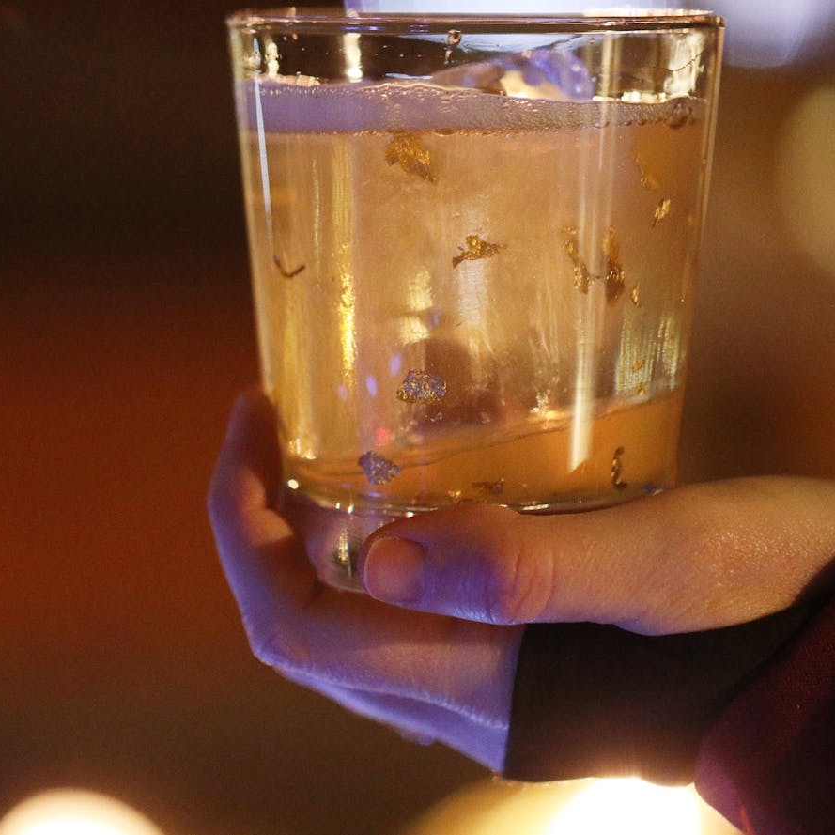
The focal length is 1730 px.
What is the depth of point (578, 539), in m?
0.285
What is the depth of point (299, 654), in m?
0.322
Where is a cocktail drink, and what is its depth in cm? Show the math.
Pixel: (471, 255)
Endpoints: (354, 583), (518, 18)
Size in the image = √((518 − 354)² + (583 − 18)²) = 588 px
Actual size ≈ 9.6 cm
Depth = focal length × actual size / size in the image = 1730 × 9.6 / 588 = 28.2 cm
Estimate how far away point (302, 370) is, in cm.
29.9
